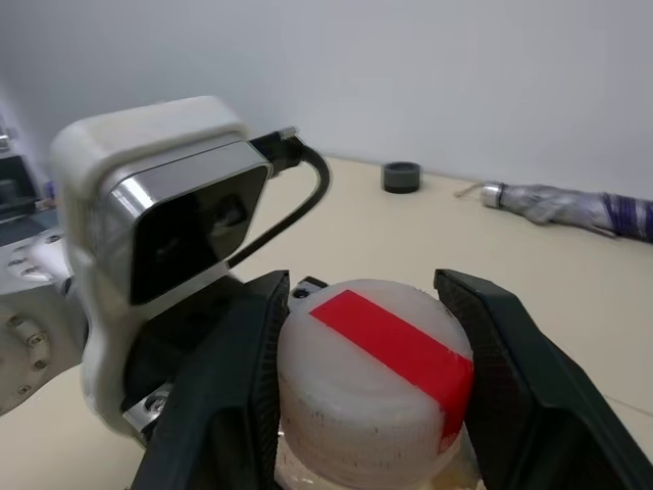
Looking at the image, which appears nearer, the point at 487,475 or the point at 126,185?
the point at 487,475

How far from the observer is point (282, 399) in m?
0.078

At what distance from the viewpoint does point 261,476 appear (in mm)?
67

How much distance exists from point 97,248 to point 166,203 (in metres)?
0.027

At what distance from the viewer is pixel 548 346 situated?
6.7 cm

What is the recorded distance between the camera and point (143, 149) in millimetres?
99

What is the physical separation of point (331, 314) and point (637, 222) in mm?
534

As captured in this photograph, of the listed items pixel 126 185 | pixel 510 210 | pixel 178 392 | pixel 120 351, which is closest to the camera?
pixel 178 392

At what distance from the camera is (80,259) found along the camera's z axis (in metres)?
0.111

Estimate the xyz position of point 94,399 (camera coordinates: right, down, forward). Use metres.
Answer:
(-0.074, 0.051, 0.132)

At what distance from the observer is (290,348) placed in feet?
0.267

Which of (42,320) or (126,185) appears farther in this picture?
(42,320)

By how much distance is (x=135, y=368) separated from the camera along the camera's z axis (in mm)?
136

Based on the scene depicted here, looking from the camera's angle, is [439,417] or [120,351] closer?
[439,417]

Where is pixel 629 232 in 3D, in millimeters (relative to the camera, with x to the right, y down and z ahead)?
(370, -15, 477)

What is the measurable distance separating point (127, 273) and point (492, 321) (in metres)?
0.089

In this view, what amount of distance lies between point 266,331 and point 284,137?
9.6cm

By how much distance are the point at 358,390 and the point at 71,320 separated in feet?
0.491

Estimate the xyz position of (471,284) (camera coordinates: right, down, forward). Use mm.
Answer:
(33, 9, 86)

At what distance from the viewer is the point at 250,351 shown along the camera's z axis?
0.220ft

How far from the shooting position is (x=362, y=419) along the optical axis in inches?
2.70

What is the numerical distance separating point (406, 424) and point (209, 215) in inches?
2.97

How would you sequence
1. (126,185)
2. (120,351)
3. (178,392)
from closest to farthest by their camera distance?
1. (178,392)
2. (126,185)
3. (120,351)
